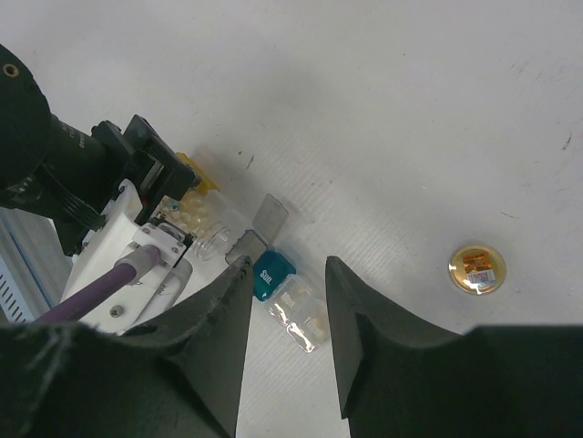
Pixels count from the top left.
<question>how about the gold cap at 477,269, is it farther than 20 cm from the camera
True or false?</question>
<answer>true</answer>
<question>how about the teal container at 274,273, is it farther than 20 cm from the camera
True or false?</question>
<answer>true</answer>
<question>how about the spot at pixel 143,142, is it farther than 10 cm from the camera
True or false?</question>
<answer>true</answer>
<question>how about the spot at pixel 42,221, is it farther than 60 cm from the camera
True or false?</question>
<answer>false</answer>
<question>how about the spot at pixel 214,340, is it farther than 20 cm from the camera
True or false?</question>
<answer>false</answer>
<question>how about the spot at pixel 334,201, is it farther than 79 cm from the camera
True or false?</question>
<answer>false</answer>
